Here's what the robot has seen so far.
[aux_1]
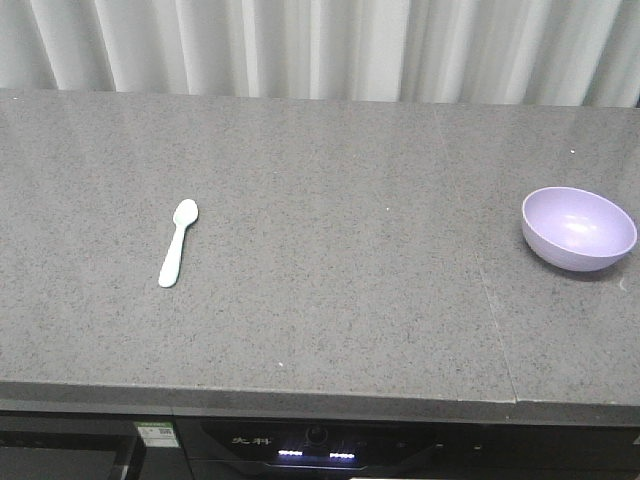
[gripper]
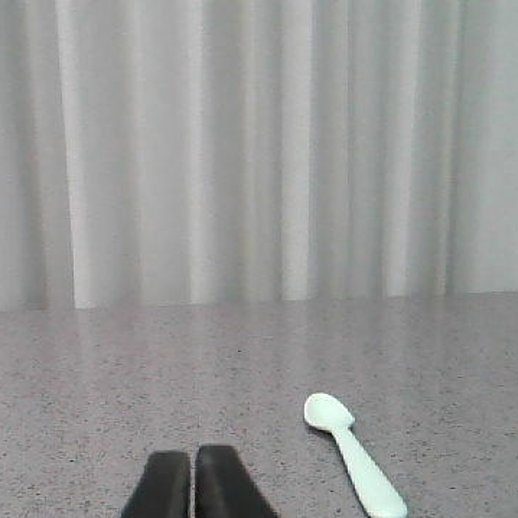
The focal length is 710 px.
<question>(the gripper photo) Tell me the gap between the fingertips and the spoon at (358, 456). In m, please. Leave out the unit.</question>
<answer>0.333</answer>
